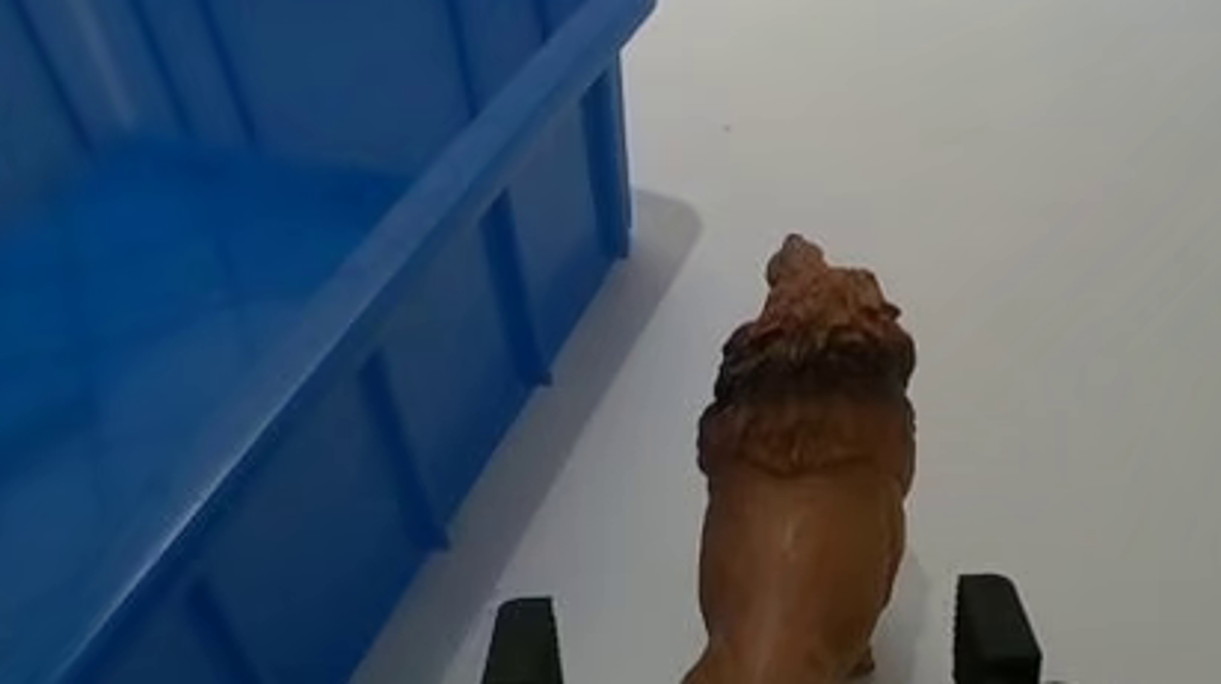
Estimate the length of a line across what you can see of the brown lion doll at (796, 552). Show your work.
Real span ≈ 3.0 cm
Opposite edges: (700, 545), (901, 561)
Span in pixels = sqrt((901 - 700)^2 + (561 - 545)^2) = 202 px
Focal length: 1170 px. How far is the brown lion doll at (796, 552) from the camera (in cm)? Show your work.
Depth = focal length * real span / span in pixels = 1170 * 3.0 / 202 = 17.4 cm
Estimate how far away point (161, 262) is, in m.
0.294
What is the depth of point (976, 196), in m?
0.315
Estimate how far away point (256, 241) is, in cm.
30.0
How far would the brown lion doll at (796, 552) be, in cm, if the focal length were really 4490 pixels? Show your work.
Depth = focal length * real span / span in pixels = 4490 * 3.0 / 202 = 66.7 cm
